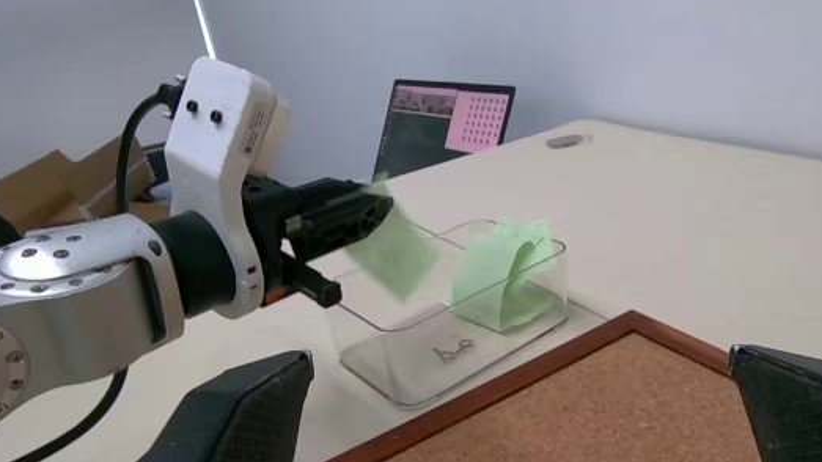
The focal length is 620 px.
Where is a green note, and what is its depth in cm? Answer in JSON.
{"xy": [396, 253], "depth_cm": 38.3}
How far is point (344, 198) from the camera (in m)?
0.337
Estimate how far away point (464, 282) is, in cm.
43.8
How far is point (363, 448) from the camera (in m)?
0.317
